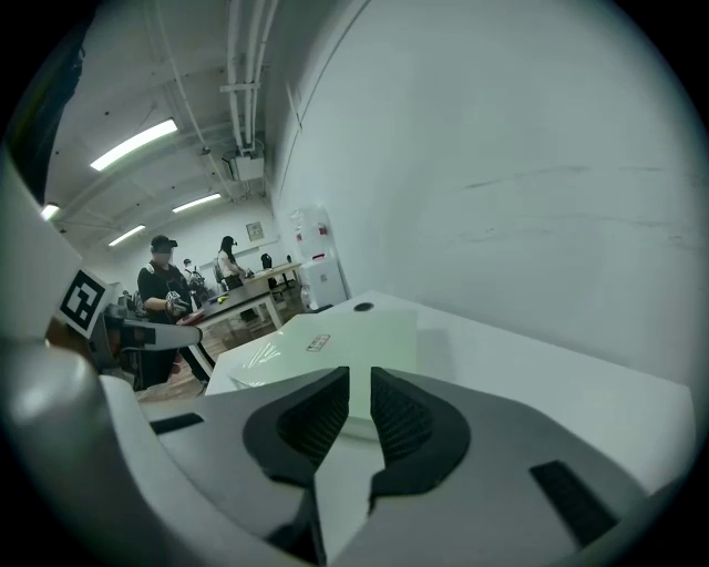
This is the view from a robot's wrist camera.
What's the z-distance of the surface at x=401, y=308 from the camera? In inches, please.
19.2 inches.
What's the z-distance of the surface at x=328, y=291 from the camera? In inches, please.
57.5 inches.
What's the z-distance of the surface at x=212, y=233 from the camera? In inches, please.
161.7 inches.
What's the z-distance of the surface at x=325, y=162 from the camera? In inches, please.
40.9 inches.
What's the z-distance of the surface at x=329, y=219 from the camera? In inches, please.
51.9 inches.
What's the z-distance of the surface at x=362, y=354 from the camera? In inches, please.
8.8 inches.
